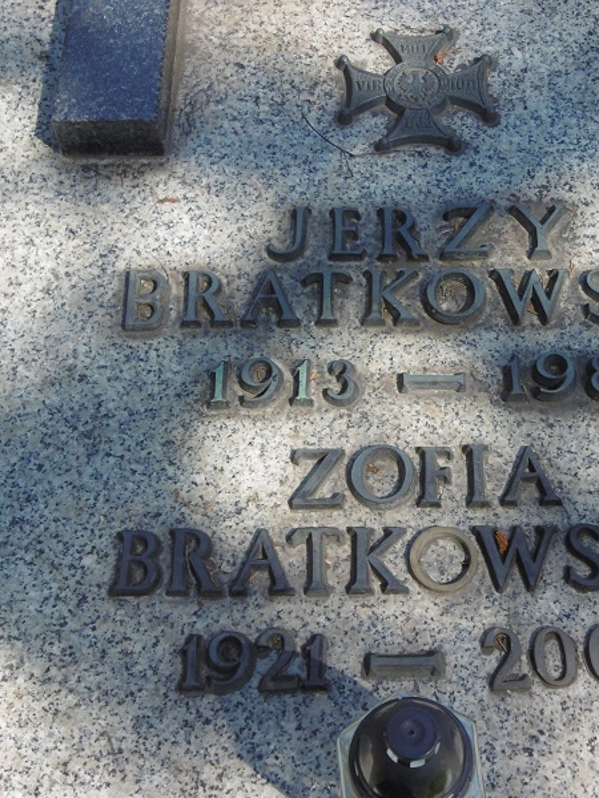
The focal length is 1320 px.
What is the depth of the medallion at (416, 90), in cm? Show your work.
Opposite edges: (338, 114), (498, 115)
Actual size ≈ 13.4 cm
Size in pixels = √((498 - 338)² + (115 - 114)²) = 160 px
Depth = focal length × actual size / size in pixels = 1320 × 13.4 / 160 = 110.5 cm
